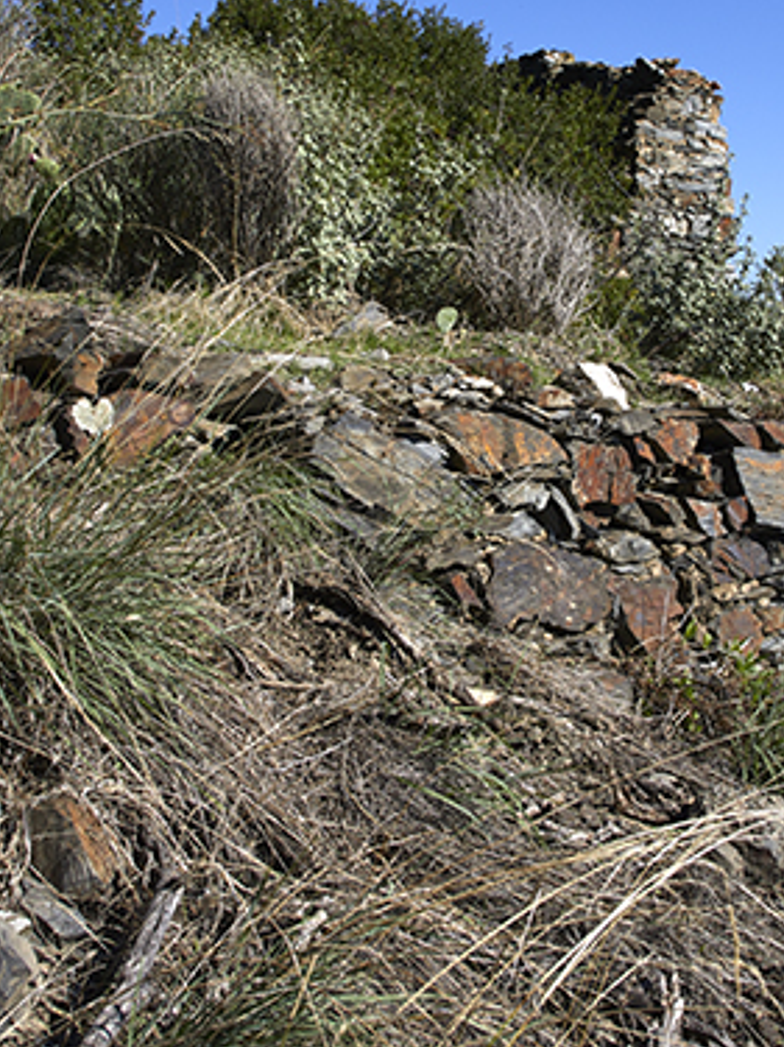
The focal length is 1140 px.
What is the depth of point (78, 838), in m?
2.043
